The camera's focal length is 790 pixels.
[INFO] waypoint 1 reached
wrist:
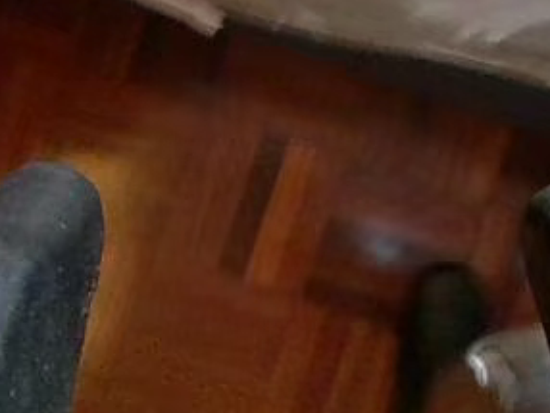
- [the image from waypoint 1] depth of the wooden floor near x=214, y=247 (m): 0.666
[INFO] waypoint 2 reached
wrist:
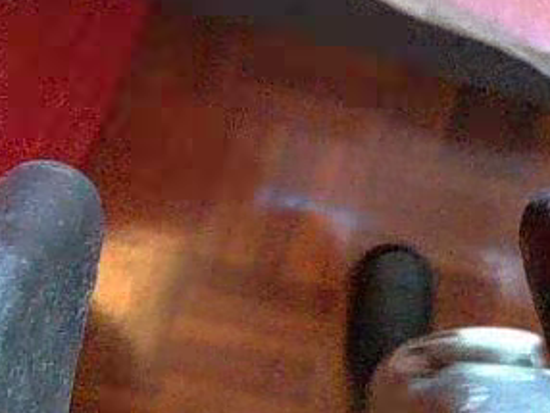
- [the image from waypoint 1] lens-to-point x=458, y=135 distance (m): 0.663
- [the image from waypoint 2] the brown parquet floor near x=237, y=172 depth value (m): 0.668
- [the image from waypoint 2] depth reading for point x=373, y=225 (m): 0.663
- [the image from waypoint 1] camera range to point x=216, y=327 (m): 0.668
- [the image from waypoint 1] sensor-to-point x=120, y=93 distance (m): 0.665
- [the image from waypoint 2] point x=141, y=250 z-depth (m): 0.671
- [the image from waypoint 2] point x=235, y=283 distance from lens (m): 0.670
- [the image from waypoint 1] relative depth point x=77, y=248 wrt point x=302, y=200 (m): -0.578
